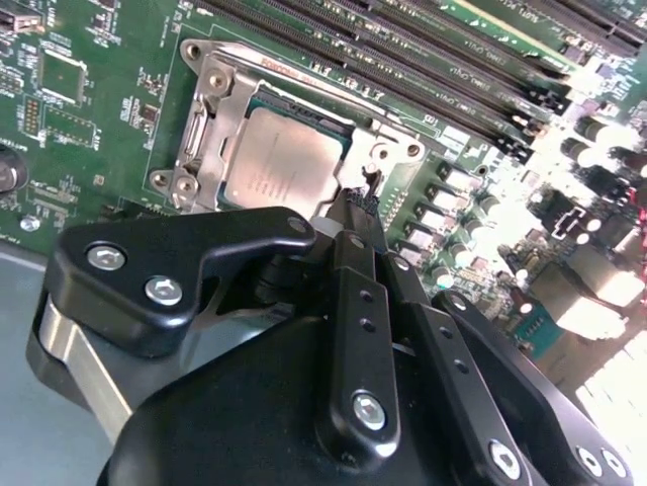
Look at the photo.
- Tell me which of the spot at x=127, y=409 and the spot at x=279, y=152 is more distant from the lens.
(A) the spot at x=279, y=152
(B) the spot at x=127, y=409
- A
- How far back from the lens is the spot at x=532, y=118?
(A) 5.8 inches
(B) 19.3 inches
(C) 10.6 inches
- A
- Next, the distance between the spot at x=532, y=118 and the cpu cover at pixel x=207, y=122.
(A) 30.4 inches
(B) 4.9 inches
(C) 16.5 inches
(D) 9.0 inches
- B
